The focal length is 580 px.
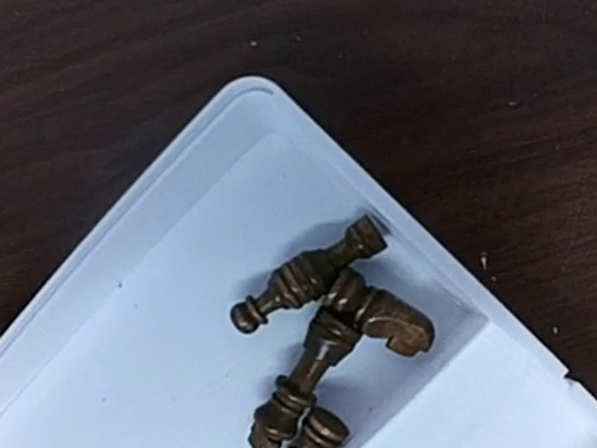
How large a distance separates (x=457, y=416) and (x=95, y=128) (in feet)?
0.580

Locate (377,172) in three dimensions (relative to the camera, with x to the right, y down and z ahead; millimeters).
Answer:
(29, -19, 207)

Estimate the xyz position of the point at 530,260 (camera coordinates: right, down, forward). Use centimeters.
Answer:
(8.4, 1.4, 19.7)

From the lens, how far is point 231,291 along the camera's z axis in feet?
0.671

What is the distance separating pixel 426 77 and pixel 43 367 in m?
0.187

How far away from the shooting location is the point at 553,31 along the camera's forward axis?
205 millimetres

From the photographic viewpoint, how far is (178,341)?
8.07 inches

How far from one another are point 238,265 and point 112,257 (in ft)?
0.147

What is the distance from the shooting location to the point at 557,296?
195 millimetres

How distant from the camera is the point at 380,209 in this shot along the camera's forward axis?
16.7cm

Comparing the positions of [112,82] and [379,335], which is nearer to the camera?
[379,335]

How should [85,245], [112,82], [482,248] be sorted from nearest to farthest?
[85,245] → [482,248] → [112,82]

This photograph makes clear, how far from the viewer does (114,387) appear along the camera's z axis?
20.6cm

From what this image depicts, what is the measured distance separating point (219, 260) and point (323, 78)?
3.07 inches

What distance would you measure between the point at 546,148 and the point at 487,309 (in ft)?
0.255

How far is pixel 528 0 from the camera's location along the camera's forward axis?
0.207 m

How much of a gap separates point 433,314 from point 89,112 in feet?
0.511

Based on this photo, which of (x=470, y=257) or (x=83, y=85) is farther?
(x=83, y=85)

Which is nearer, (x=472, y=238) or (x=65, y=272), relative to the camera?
(x=65, y=272)

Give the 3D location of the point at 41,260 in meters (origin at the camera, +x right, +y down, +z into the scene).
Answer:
(-0.105, 0.015, 0.219)

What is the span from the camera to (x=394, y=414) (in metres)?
0.169

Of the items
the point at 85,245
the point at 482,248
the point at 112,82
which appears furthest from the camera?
the point at 112,82

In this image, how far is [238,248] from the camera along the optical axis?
206mm
